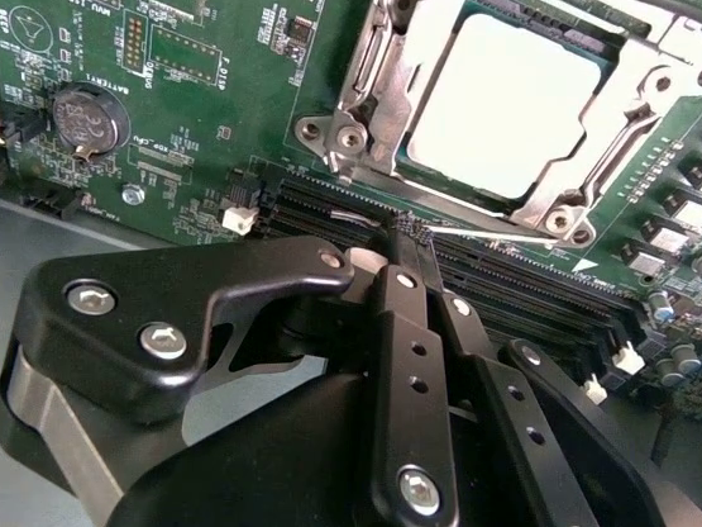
Query: how far behind the surface at (295,9), depth-wise, is the surface at (629,332)?
Result: 4.0 centimeters.
Query: Distance, the surface at (578,222) to the surface at (295,9)?
Result: 10.4 centimeters.
Query: Estimate the camera's range to the surface at (500,110).
Result: 13.4 centimeters.
Query: closer to camera: the surface at (25,437) or the surface at (410,221)?
Result: The surface at (25,437).
